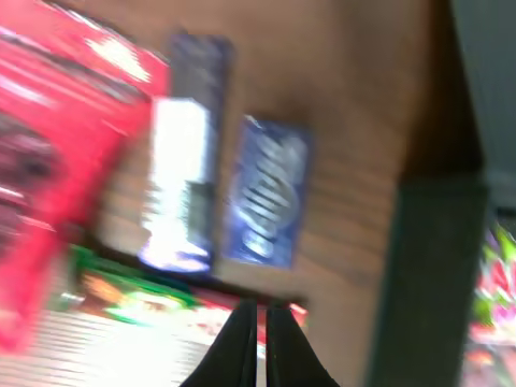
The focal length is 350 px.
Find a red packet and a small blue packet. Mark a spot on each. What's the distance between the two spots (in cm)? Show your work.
Red packet: at (10, 171), depth ~ 16.1 cm
Small blue packet: at (268, 194), depth ~ 18.9 cm
Offset in the image plane ~ 12.1 cm
Depth offset = 18.9 - 16.1 = 2.8 cm
Straight-line distance = sqrt(offset in the image plane**2 + depth offset**2) = sqrt(12.1**2 + 2.8**2) = 12.4 cm
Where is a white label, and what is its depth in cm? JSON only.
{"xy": [186, 161], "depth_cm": 18.7}
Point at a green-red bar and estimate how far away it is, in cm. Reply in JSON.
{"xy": [128, 296], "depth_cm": 18.8}
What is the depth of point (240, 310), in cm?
8.4
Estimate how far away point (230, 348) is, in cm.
6.6
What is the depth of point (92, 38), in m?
0.198
